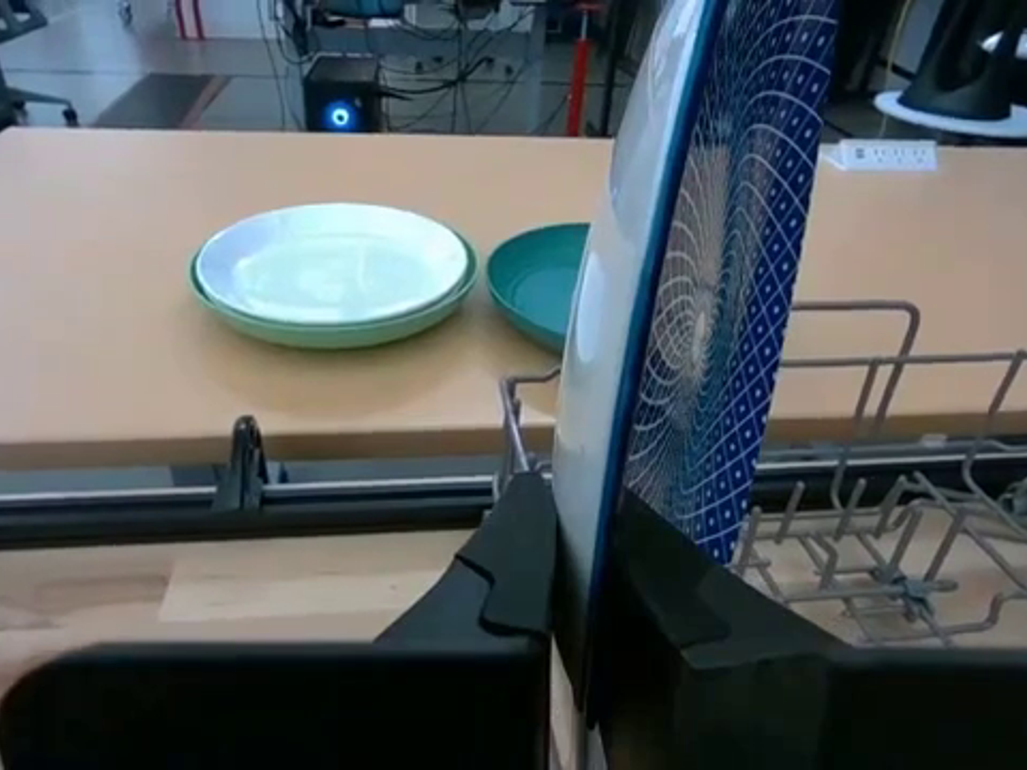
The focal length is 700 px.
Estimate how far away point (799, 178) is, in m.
0.134
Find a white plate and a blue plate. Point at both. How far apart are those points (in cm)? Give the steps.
White plate: at (326, 264), depth: about 60.3 cm
Blue plate: at (533, 264), depth: about 64.4 cm
Offset across the image: about 18.4 cm
Depth offset = 64.4 - 60.3 = 4.1 cm
Total distance = sqrt(offset across the image^2 + depth offset^2) = sqrt(18.4^2 + 4.1^2) = 18.9 cm
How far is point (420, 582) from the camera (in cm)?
35.9
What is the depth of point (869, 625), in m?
0.342
